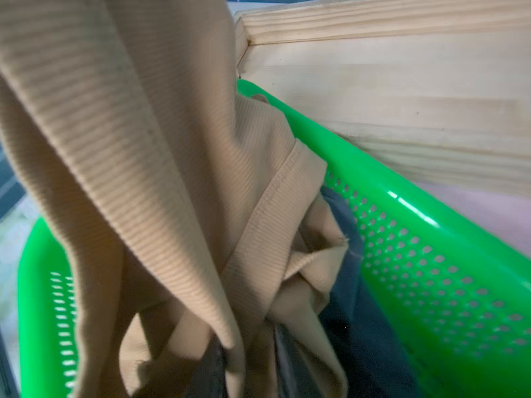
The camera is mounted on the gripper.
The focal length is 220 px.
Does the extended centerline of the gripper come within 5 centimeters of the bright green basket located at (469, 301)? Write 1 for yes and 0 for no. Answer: 0
